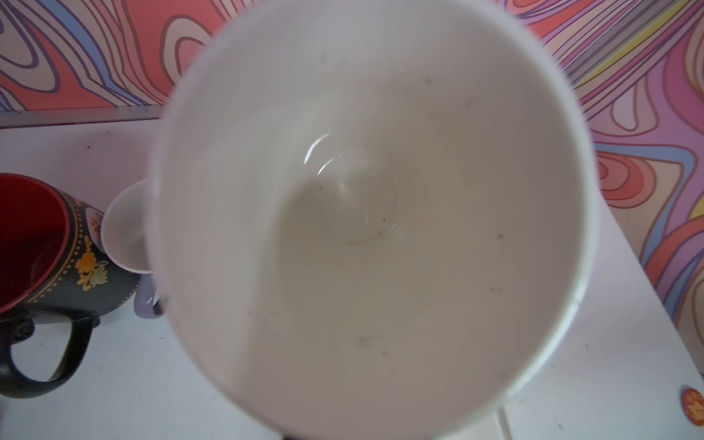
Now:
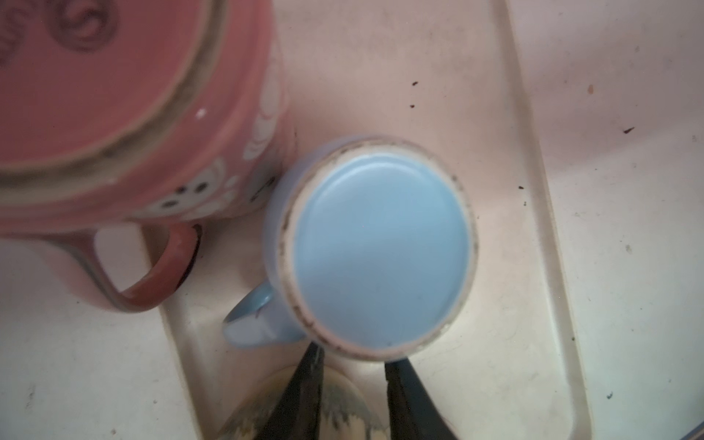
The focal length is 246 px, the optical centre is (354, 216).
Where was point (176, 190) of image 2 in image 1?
moved
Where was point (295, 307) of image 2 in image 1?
moved
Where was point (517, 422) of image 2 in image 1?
out of view
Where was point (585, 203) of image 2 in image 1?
[525, 393]
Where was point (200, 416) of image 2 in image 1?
out of view
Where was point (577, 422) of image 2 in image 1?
out of view
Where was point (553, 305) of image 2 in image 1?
out of view
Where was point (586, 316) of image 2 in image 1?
out of view
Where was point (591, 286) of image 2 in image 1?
out of view
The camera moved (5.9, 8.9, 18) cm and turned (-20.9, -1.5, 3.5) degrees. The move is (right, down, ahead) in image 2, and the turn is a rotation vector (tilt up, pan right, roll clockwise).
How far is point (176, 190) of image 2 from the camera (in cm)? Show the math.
In image 1: it moved, so can't triangulate
Estimated depth ≈ 5.2 cm
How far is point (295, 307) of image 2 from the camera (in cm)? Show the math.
In image 1: it moved, so can't triangulate
Estimated depth ≈ 6.3 cm
